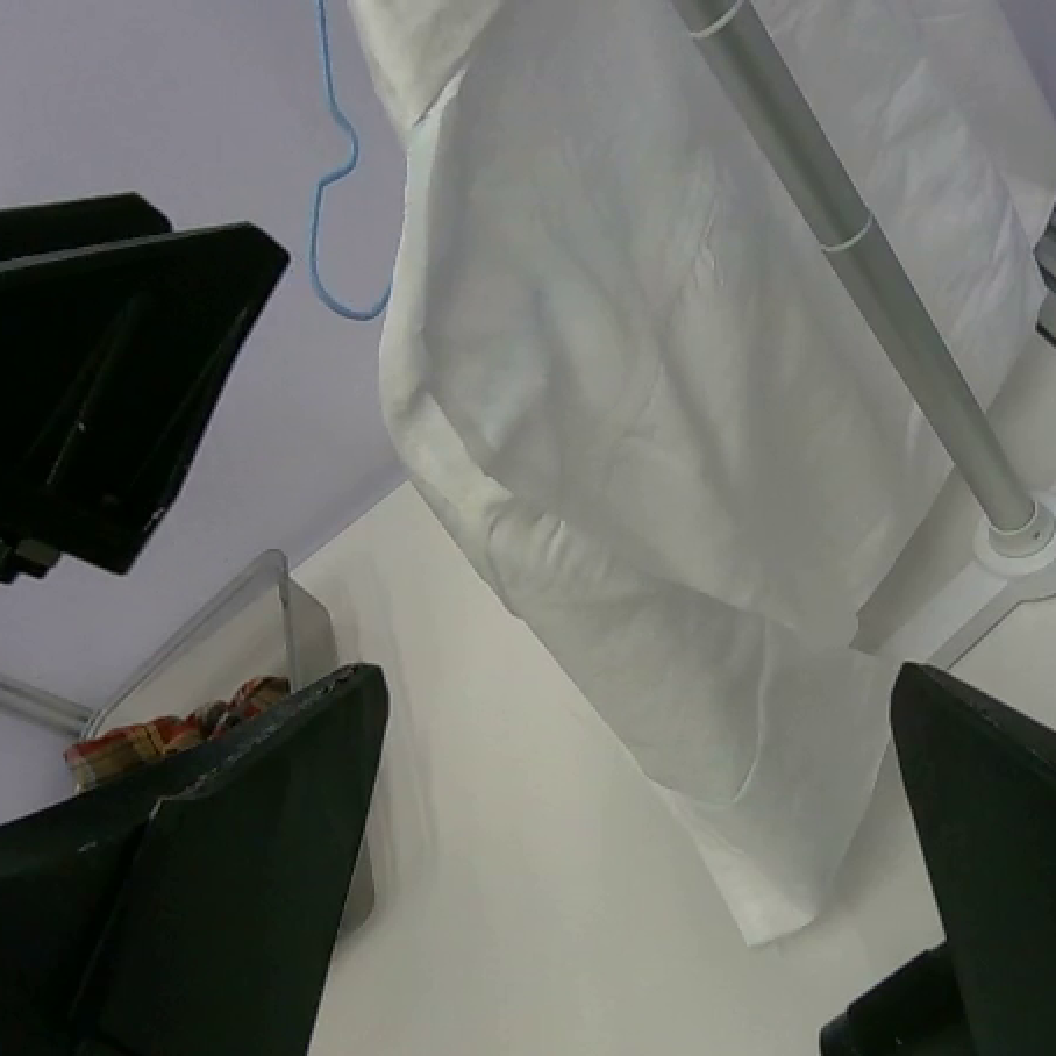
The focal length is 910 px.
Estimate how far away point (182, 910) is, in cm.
8.7
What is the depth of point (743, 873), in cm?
45.7
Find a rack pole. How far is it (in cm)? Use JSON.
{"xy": [731, 33], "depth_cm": 29.2}
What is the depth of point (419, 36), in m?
0.265
